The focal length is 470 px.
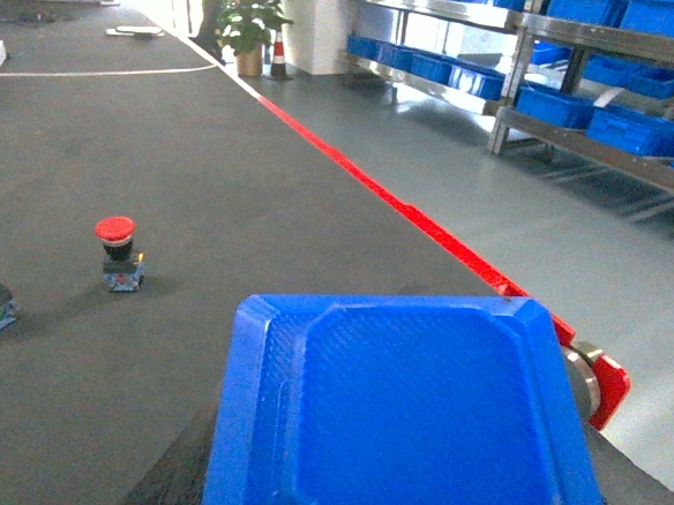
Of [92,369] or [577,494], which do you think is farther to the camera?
[92,369]

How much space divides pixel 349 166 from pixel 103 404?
1.988 feet

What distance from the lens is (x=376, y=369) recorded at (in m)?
0.065

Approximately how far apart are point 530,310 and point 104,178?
803mm

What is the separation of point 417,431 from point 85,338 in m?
0.460

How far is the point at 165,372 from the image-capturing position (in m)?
0.416

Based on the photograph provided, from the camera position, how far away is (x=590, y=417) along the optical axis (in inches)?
19.20

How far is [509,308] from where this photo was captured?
71mm

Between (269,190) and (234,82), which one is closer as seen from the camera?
(269,190)

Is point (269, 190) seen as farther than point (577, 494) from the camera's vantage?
Yes

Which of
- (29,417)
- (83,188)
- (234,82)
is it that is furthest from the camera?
(234,82)

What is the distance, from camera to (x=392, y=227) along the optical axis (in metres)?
0.687

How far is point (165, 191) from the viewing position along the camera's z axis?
2.390ft

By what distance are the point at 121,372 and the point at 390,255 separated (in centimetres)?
35.2

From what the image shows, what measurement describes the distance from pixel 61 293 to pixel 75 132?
1.830 feet

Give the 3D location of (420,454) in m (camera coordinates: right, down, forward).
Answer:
(0.011, 0.027, 0.062)

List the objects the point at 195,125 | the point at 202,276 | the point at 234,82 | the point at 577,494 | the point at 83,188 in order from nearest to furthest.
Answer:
the point at 577,494 → the point at 202,276 → the point at 83,188 → the point at 195,125 → the point at 234,82

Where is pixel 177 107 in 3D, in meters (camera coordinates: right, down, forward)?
(-0.373, -0.338, 1.087)

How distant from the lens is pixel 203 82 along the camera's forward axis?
4.250 ft

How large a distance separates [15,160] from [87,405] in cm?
59.3

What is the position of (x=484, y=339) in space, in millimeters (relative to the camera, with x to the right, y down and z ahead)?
(21, 13, 68)

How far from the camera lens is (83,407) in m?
0.378

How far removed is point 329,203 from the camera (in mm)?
740
